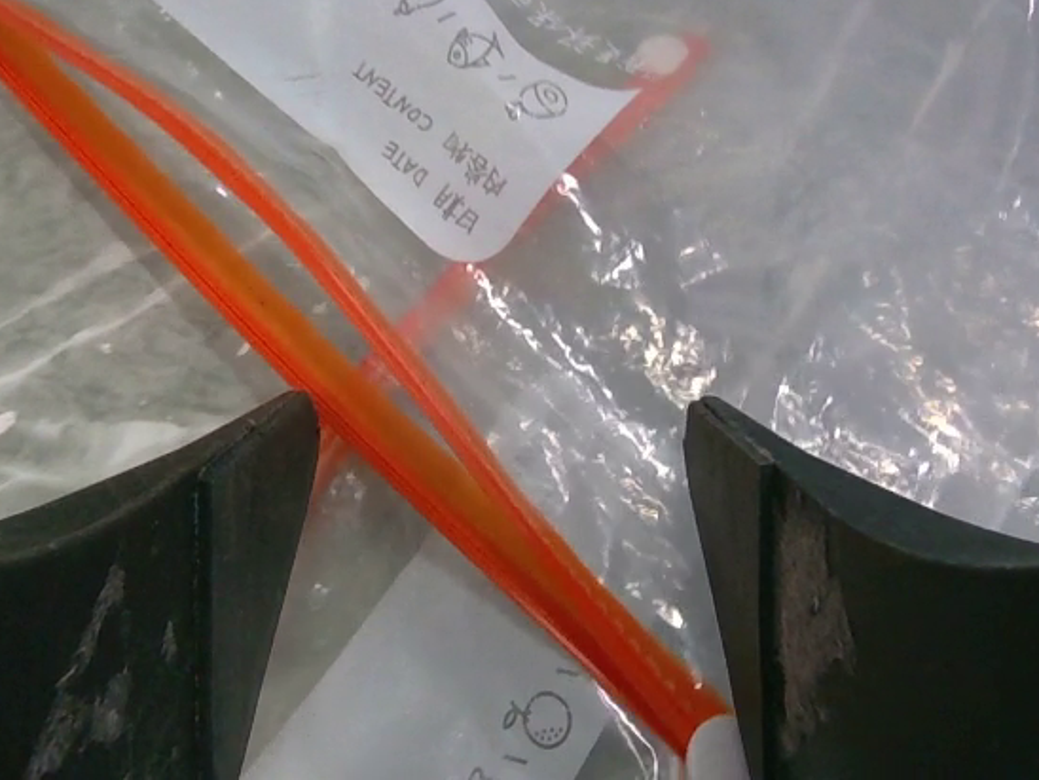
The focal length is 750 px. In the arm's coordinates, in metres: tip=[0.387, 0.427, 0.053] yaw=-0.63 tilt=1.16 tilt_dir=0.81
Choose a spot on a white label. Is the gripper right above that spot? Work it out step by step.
White label: at (444, 689)
Spot straight below the gripper: (471, 425)
Offset right in the image ≈ -0.005 m
Offset up in the image ≈ -0.062 m
Image right, in the arm's axes = (cos(yaw), sin(yaw)) = (cos(-0.63), sin(-0.63)) = (0.808, -0.589)
Image up, in the arm's axes = (-sin(yaw), cos(yaw)) = (0.589, 0.808)
Move = offset right × image right + offset up × image up = -0.005 × (0.808, -0.589) + (-0.062) × (0.589, 0.808) = (-0.041, -0.047) m
Target = tip + move = (0.387, 0.427) + (-0.041, -0.047) = (0.346, 0.380) m
Distance to move = √((-0.041)² + (-0.047)²) = 0.062 m
Lined up (within 0.02 m)? 0.062 ≥ 0.02, so no
